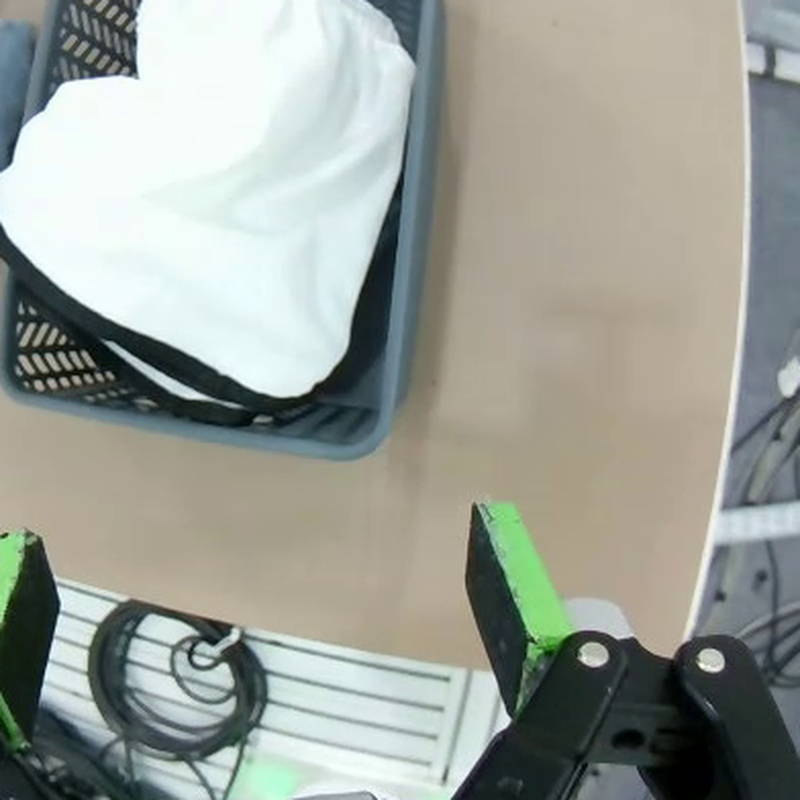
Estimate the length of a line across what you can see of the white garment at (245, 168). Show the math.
Physical span ≈ 16.4 cm
Endpoints: (107, 78), (372, 251)
Span in the image = √((372 − 107)² + (251 − 78)²) = 316 px
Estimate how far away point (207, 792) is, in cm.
64.8
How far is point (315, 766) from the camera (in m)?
0.618
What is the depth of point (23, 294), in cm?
40.1
